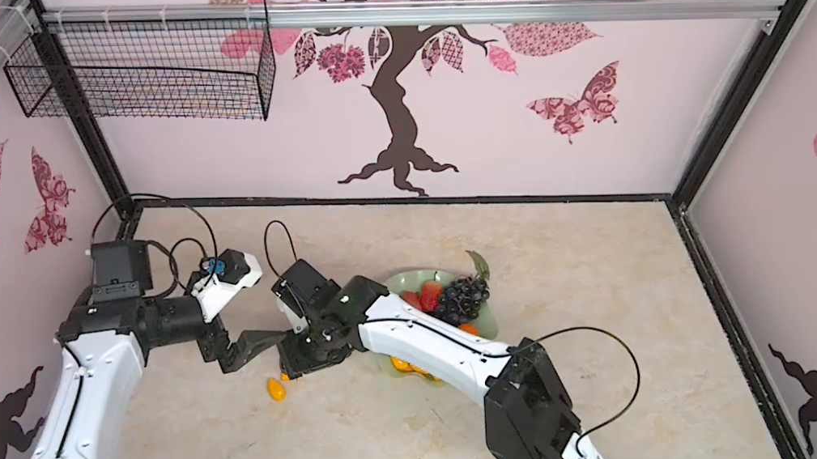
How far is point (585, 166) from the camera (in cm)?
123.3
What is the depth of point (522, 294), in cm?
108.9
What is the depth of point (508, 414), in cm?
58.9
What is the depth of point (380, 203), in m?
1.24
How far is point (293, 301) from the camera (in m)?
0.79
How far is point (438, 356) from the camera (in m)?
0.65
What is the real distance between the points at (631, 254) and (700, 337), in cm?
20.2
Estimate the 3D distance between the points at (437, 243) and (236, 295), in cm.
55.7
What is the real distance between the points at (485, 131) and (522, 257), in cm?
25.9
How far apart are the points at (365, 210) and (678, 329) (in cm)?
64.0
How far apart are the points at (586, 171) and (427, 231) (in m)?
0.37
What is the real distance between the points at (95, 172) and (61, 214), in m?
0.15
